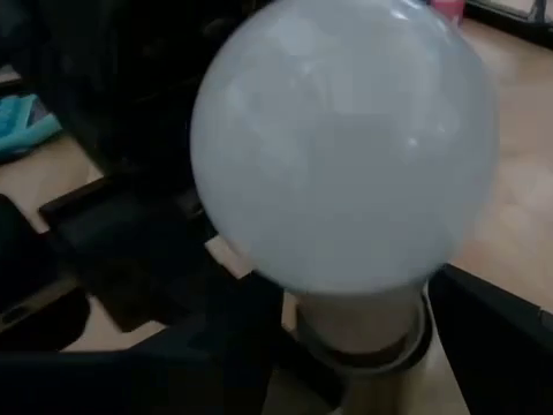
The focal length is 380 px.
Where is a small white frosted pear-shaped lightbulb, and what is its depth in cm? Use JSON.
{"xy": [345, 161], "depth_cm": 6.3}
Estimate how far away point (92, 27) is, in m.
0.091
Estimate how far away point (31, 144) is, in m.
0.381
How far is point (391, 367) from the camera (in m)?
0.109
